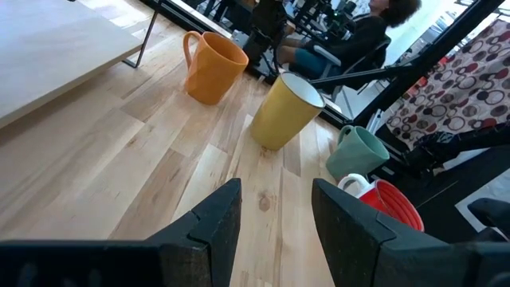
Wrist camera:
Input: Robot gripper question: is the orange mug located at (218, 64) within 590 mm of the fingertips in a straight line?
a) Yes b) No
Output: a
Input: As seen in the frame, on which horizontal side of the green mug located at (362, 154) are the fingertips?
a) right b) left
Output: b
Input: To get to the orange mug located at (218, 64), does the green mug located at (362, 154) need to travel up or down in the frame?
a) up b) down
Output: a
